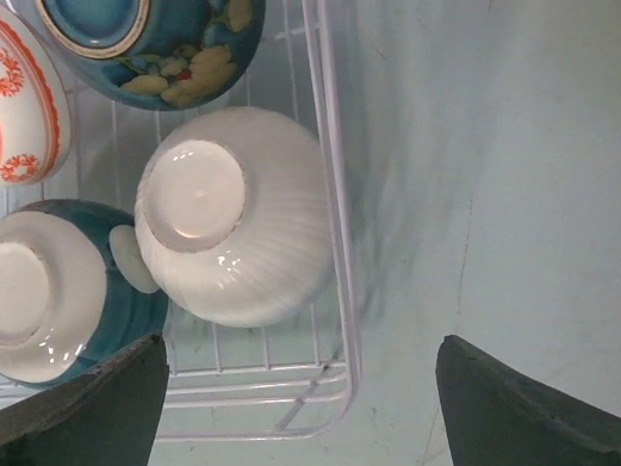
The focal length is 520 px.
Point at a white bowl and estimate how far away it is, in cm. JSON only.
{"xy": [233, 207], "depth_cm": 22.6}
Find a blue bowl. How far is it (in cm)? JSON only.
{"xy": [162, 53], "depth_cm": 24.5}
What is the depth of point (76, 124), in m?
0.366
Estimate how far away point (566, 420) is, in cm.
8.6
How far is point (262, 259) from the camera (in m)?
0.234
